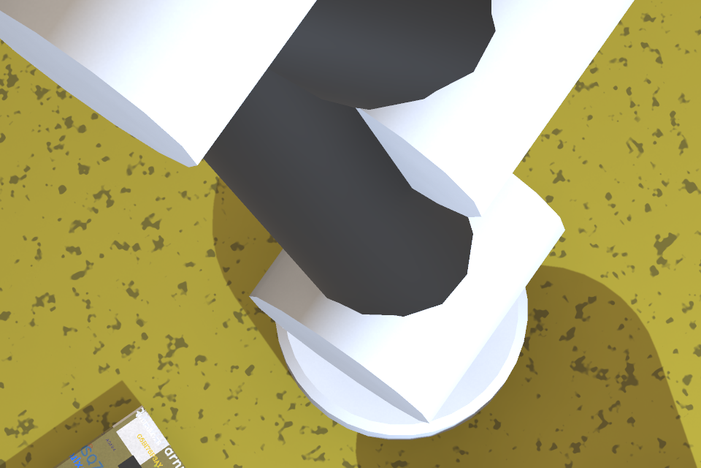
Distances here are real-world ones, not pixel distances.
the point at (291, 265)–the point at (423, 141) distance - 170 mm.
the point at (96, 450) → the point at (139, 9) length - 476 mm.
measured depth of the point at (96, 450) - 1177 mm.
farther from camera (the point at (423, 141) vs the point at (499, 336)) - The point at (499, 336).
estimated depth of the point at (353, 74) - 808 mm.
depth at the point at (291, 265) - 1003 mm.
estimated 3D distance, the point at (277, 153) to the point at (353, 74) - 39 mm.
